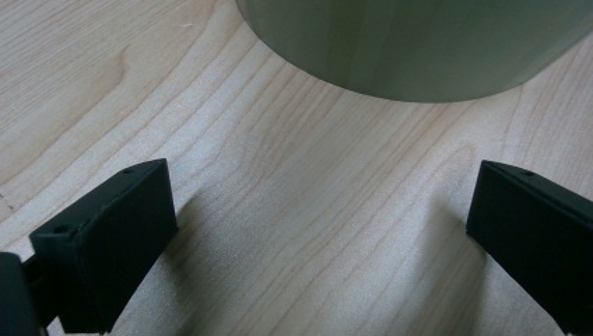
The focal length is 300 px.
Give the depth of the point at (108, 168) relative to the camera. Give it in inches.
4.1 inches.
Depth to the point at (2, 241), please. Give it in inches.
3.7 inches.
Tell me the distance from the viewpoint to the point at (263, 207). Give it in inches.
3.9 inches.
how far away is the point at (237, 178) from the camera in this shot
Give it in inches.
4.1 inches.
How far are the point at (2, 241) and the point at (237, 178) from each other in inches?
3.0 inches.
